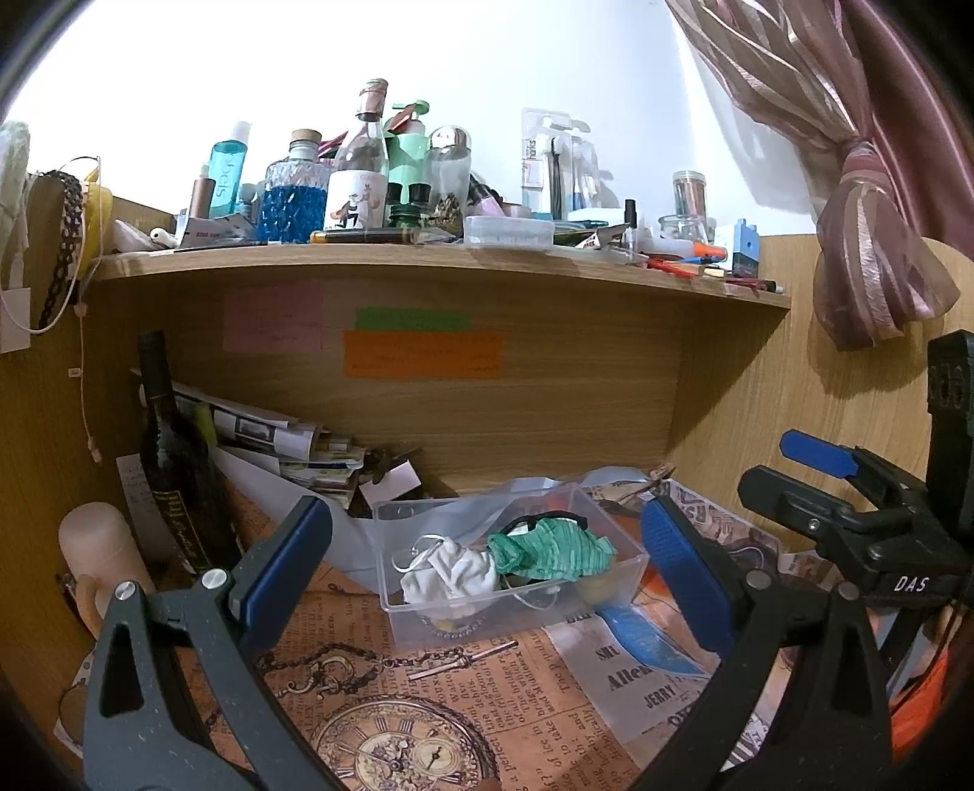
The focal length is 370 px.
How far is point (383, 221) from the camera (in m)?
0.278
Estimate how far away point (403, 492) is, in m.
0.436
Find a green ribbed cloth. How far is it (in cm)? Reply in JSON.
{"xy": [556, 550], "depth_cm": 31.0}
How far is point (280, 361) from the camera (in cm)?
43.5
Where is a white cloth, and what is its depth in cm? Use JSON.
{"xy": [448, 569], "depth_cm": 28.4}
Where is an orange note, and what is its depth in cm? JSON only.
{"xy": [373, 355], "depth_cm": 46.5}
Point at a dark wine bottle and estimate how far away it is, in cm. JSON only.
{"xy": [181, 473], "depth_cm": 23.2}
